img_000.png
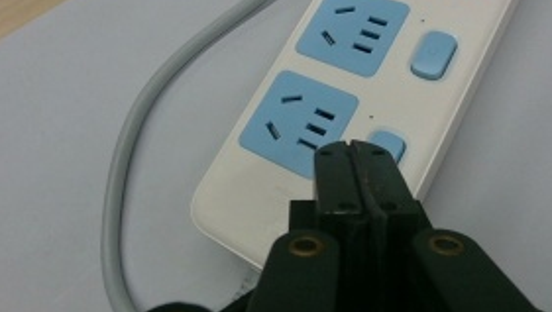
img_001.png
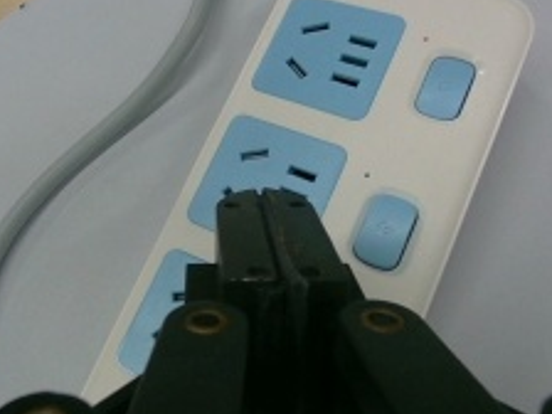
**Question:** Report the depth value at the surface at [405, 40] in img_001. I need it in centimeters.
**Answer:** ~15 cm

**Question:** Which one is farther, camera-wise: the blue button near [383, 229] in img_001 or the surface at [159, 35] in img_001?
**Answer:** the surface at [159, 35] in img_001

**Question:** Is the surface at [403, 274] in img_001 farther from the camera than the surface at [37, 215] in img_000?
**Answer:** no

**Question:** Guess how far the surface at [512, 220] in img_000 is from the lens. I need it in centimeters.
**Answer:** ~15 cm

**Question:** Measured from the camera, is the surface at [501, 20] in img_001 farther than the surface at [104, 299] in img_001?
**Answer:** no

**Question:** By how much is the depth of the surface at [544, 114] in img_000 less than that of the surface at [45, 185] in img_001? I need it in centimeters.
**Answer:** 3 cm

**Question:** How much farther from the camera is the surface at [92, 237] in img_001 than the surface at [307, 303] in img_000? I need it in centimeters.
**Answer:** 12 cm

